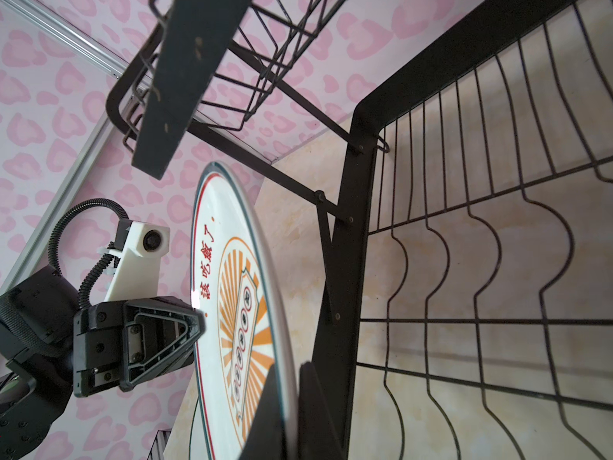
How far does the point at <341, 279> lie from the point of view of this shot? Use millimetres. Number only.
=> 257
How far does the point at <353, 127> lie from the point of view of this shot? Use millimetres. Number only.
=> 330
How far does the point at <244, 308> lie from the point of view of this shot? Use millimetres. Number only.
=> 136
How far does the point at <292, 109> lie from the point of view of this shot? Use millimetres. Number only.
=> 579
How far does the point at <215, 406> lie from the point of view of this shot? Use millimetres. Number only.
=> 178
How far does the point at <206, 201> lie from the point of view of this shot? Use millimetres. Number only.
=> 164
